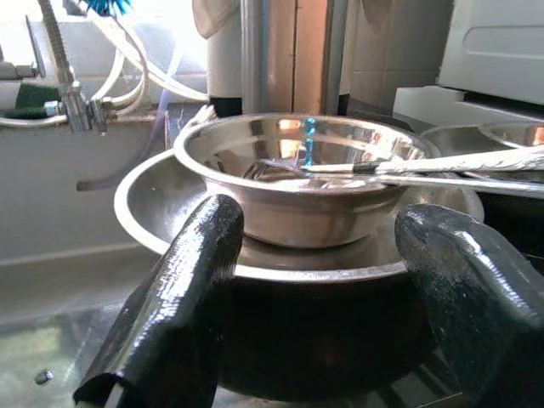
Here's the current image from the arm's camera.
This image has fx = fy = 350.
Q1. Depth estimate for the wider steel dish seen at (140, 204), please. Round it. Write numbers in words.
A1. eighteen centimetres

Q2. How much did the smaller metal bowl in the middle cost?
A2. Can't tell from the photo.

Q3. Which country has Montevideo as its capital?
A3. Uruguay

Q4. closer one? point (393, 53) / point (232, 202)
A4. point (232, 202)

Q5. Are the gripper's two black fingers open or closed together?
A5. The two black fingers are open, with a gap between them.

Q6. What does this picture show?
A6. A gripper with two black fingers faces a stack of shiny metal bowls with utensils in the top one, in what looks like a kitchen sink area.

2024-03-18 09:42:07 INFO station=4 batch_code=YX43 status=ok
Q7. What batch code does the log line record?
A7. YX43

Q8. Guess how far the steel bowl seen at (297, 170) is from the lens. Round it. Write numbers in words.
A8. twenty-one centimetres

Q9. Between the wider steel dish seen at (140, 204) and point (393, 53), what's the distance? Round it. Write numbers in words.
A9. sixty-two centimetres

